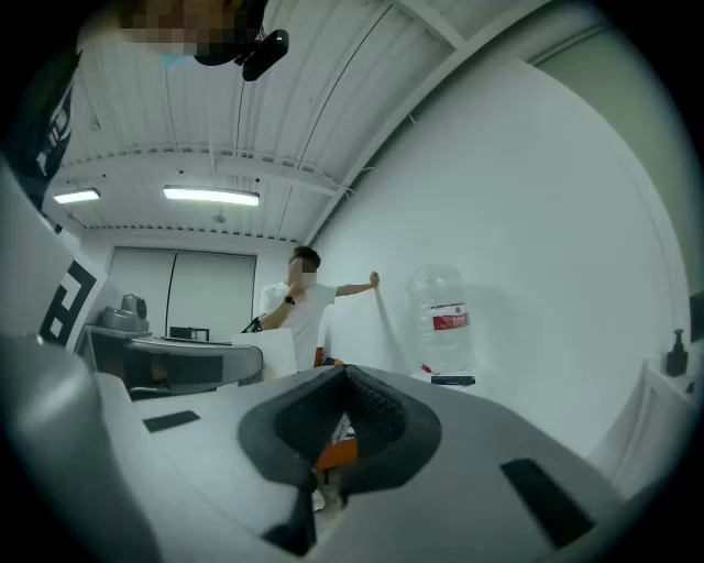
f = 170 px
Input: Under 500cm from the camera, the surface at x=206, y=234? Write 1 for yes and 0 for no.
Output: 1
Input: Estimate the distance between the camera and the surface at x=316, y=147.
Output: 148.9cm
Input: So how far away from us is the surface at x=205, y=332 in this picture?
Output: 224.7cm
Input: So which is further, the surface at x=277, y=392 or the surface at x=442, y=233?
Output: The surface at x=442, y=233
Input: Measure how far the surface at x=316, y=147 and the surface at x=277, y=392 are from each other.
Output: 210.3cm
